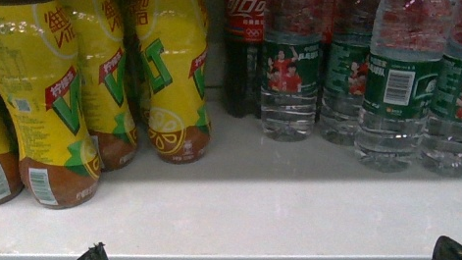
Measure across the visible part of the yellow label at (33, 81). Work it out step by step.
Actual size ≈ 12.0 cm
Endpoints: (22, 5), (47, 164)
Apparent size = √((47 − 22)² + (164 − 5)²) = 161 px
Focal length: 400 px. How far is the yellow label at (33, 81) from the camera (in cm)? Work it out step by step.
Depth = focal length × actual size / apparent size = 400 × 12.0 / 161 = 29.8 cm
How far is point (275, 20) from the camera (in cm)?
40.5
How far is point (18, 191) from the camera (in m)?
0.36
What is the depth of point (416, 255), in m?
0.30
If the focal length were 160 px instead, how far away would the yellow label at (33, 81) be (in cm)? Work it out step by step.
Depth = focal length × actual size / apparent size = 160 × 12.0 / 161 = 11.9 cm
